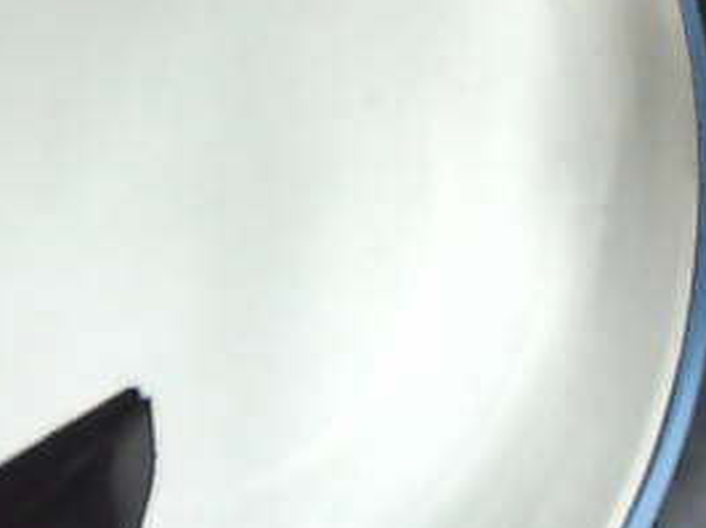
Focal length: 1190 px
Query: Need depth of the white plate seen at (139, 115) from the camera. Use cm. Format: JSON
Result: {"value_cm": 22.0}
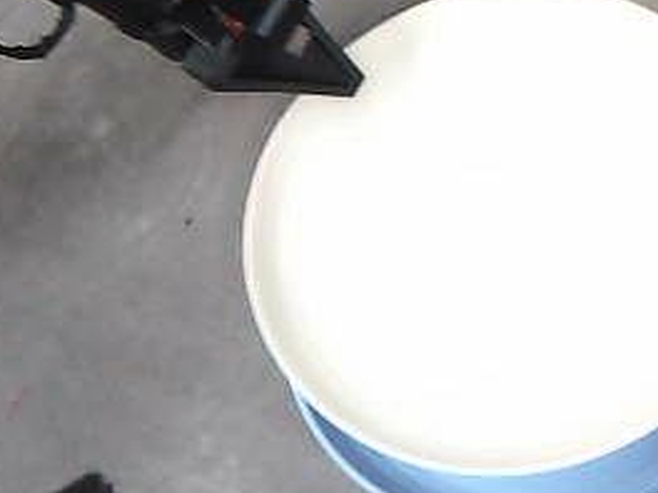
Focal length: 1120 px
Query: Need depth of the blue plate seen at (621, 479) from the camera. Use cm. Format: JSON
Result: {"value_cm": 41.1}
